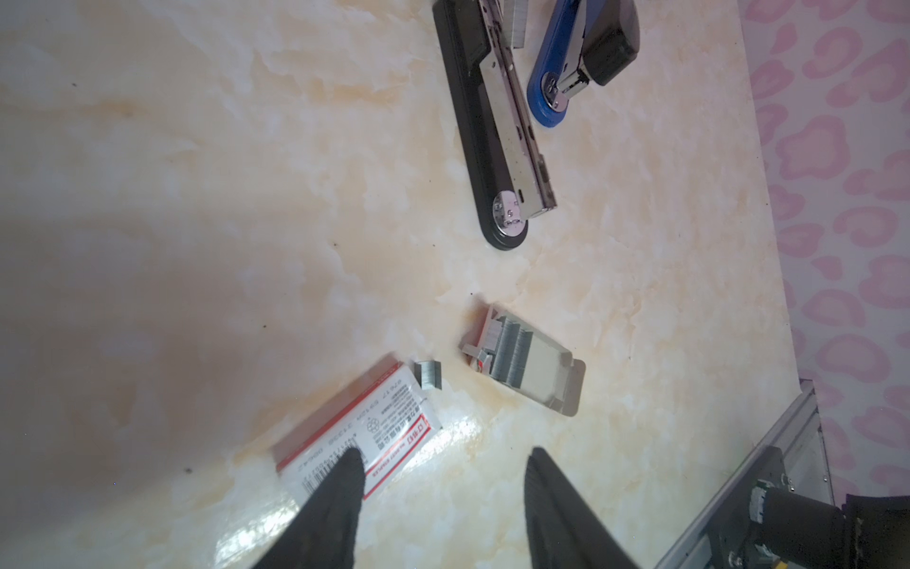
Query: If a wipe transition reveals the image starting from the left edge, is the gripper revealed before or after the black cap at x=612, y=46?
Result: before
Query: After the small loose staple fragment at x=428, y=377 and the black cap at x=612, y=46 trade places, the small loose staple fragment at x=428, y=377 ends up on which side of where it started in the image, right or left?
Result: right
Query: Discarding the one that sits lower in the picture, which of the black cap at x=612, y=46 or the small loose staple fragment at x=428, y=377 is kept?
Result: the black cap
